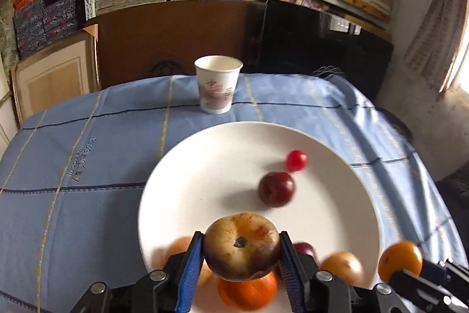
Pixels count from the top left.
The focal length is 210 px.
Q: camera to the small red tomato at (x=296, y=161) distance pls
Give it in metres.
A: 0.247 metres
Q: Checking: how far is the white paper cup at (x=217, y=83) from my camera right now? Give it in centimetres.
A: 27.7 centimetres
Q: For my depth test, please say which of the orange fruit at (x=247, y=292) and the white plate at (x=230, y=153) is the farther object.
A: the white plate
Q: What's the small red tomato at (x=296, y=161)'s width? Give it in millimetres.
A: 28 millimetres
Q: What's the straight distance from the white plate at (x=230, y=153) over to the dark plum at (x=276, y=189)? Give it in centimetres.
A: 8.2 centimetres
